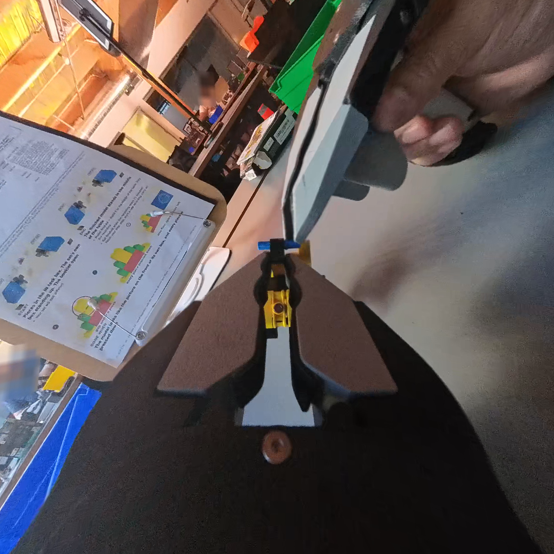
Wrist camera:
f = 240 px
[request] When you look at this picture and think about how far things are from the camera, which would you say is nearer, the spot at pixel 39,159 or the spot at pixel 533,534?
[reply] the spot at pixel 533,534
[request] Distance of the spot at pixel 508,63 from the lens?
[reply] 0.124 m
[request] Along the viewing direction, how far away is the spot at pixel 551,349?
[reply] 0.103 m
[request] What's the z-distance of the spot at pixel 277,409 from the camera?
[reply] 0.198 m
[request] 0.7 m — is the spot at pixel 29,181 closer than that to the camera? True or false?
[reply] true
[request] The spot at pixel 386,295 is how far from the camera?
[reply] 0.176 m
